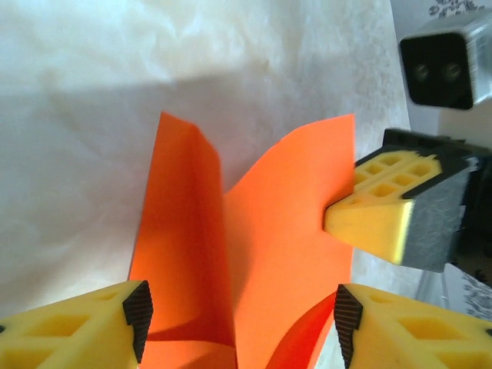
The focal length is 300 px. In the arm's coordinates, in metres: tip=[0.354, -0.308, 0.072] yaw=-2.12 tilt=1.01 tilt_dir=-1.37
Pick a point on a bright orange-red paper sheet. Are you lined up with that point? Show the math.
Bright orange-red paper sheet: at (243, 269)
Where the gripper would land if lowered straight down: (148, 280)
Error right in the image ≈ 0.046 m
Error up in the image ≈ 0.002 m
Image right, in the arm's axes = (cos(yaw), sin(yaw)) = (cos(-2.12), sin(-2.12)) = (-0.522, -0.853)
Image up, in the arm's axes = (-sin(yaw), cos(yaw)) = (0.853, -0.522)
Move = error right × image right + error up × image up = 0.046 × (-0.522, -0.853) + 0.002 × (0.853, -0.522) = (-0.022, -0.040) m
Target = tip + move = (0.354, -0.308) + (-0.022, -0.040) = (0.332, -0.348) m
Length of the move = √((-0.022)² + (-0.040)²) = 0.046 m
Lined up (within 0.02 m)? 0.046 ≥ 0.02, so no
